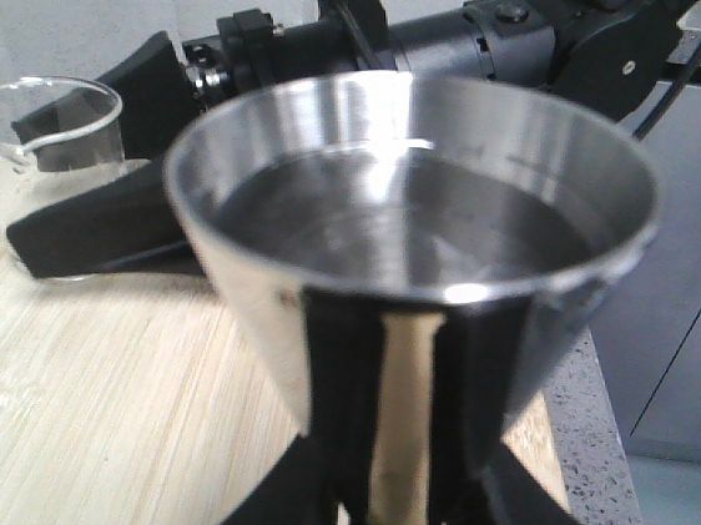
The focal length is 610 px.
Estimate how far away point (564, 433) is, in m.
0.225
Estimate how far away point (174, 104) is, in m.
0.254
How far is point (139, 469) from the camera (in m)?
0.175
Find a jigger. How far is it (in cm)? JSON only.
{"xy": [412, 237], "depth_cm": 9.6}
